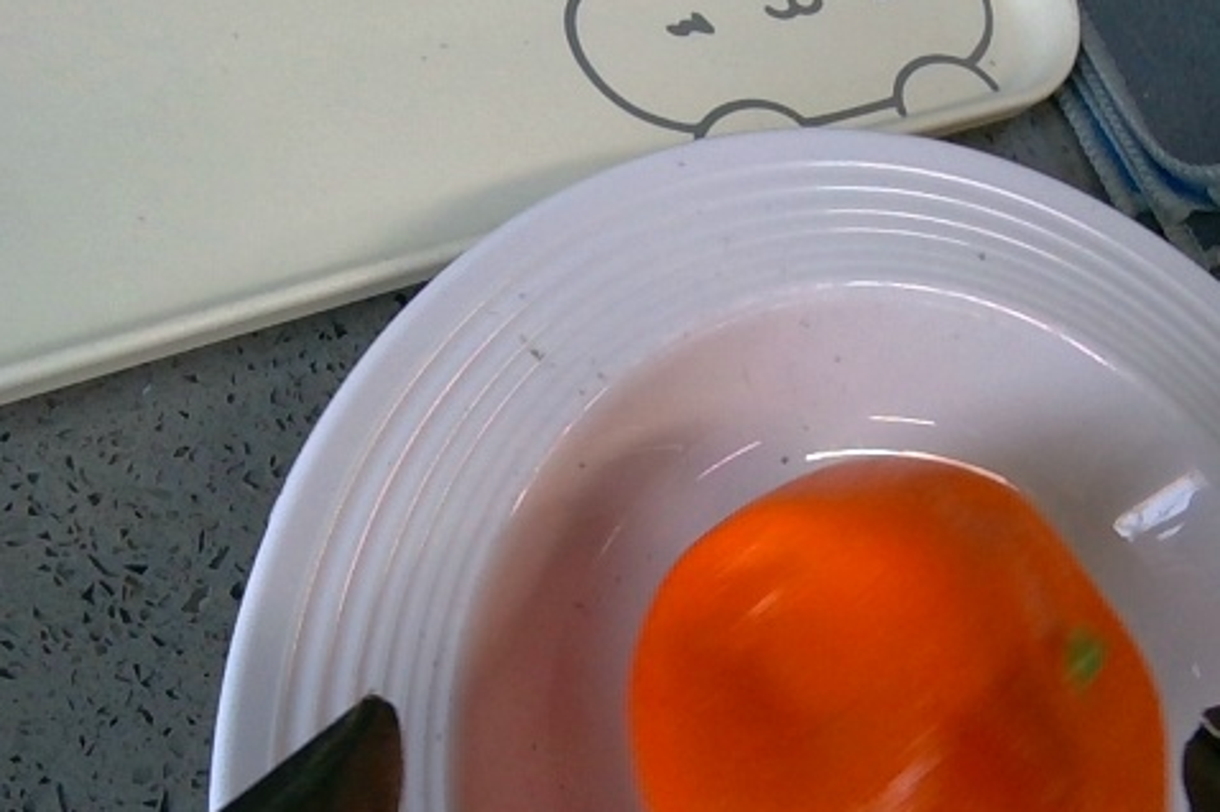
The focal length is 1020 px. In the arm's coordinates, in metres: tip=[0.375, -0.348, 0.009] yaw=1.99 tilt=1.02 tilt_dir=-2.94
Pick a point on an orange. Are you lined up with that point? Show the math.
Orange: at (948, 660)
Spot straight below the gripper: (676, 791)
Gap right in the picture ≈ 0.027 m
Gap up in the picture ≈ 0.014 m
Picture right, in the arm's axes = (cos(yaw), sin(yaw)) = (cos(1.99), sin(1.99)) = (-0.407, 0.913)
Picture up, in the arm's axes = (-sin(yaw), cos(yaw)) = (-0.913, -0.407)
Move = gap right * picture right + gap up * picture up = 0.027 * (-0.407, 0.913) + 0.014 * (-0.913, -0.407) = (-0.024, 0.019) m
Target = tip + move = (0.375, -0.348) + (-0.024, 0.019) = (0.351, -0.329) m
Length of the move = sqrt((-0.024)^2 + 0.019^2) = 0.031 m
Lined up (within 0.02 m)? 0.031 >= 0.02, so no
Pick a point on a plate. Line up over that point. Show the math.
Plate: at (361, 580)
Spot straight below the gripper: (676, 791)
Gap right in the picture ≈ -0.041 m
Gap up in the picture ≈ 0.026 m
Picture right, in the arm's axes = (cos(yaw), sin(yaw)) = (cos(1.99), sin(1.99)) = (-0.407, 0.913)
Picture up, in the arm's axes = (-sin(yaw), cos(yaw)) = (-0.913, -0.407)
Move = gap right * picture right + gap up * picture up = -0.041 * (-0.407, 0.913) + 0.026 * (-0.913, -0.407) = (-0.007, -0.048) m
Target = tip + move = (0.375, -0.348) + (-0.007, -0.048) = (0.368, -0.396) m
Length of the move = sqrt((-0.007)^2 + (-0.048)^2) = 0.049 m
Already lined up (within 0.02 m)? 0.049 >= 0.02, so no
